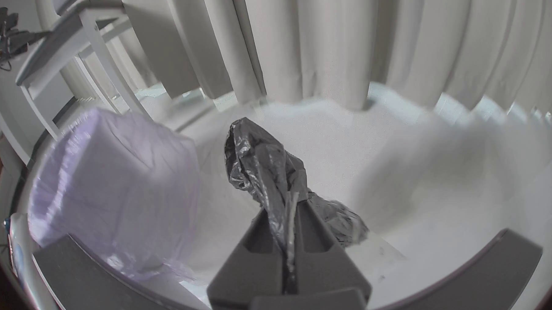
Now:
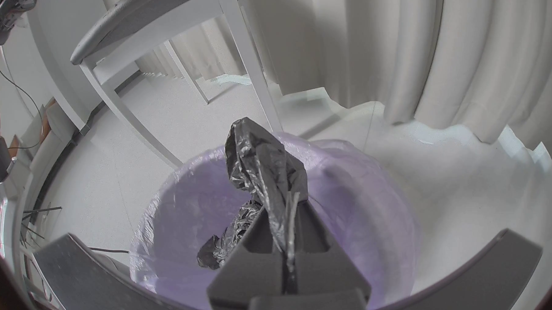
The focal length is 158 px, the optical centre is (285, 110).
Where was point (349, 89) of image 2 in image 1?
[206, 83]
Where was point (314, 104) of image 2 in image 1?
[194, 102]
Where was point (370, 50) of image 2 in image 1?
[209, 44]
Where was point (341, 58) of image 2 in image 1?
[191, 57]
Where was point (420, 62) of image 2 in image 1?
[232, 43]
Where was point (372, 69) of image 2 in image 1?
[219, 61]
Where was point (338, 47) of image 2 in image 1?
[187, 48]
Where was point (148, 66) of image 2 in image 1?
[80, 91]
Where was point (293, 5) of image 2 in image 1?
[160, 21]
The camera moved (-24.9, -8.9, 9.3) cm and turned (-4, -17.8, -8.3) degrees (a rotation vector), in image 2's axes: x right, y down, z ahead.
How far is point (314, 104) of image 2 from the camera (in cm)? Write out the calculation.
In image 1: (194, 102)
Lens distortion: too large to triangulate
Depth by eye ≈ 53.8 cm
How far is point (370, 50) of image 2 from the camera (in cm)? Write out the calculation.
In image 1: (209, 44)
Lens distortion: too large to triangulate
Depth by eye ≈ 32.4 cm
